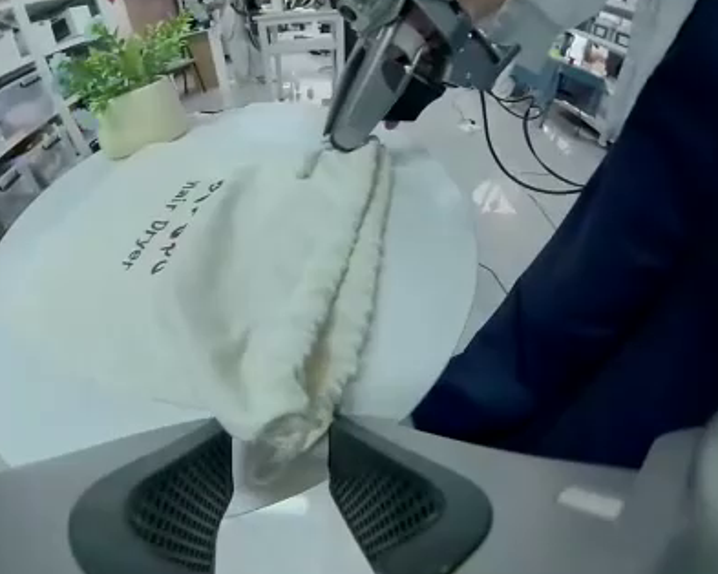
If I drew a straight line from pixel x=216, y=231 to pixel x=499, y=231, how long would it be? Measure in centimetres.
150.0cm.
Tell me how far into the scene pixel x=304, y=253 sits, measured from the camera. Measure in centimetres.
15.1cm.
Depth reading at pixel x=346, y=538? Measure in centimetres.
52.9cm.
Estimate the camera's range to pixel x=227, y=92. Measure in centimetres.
244.9cm.
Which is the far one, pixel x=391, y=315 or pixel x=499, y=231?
Pixel x=499, y=231.
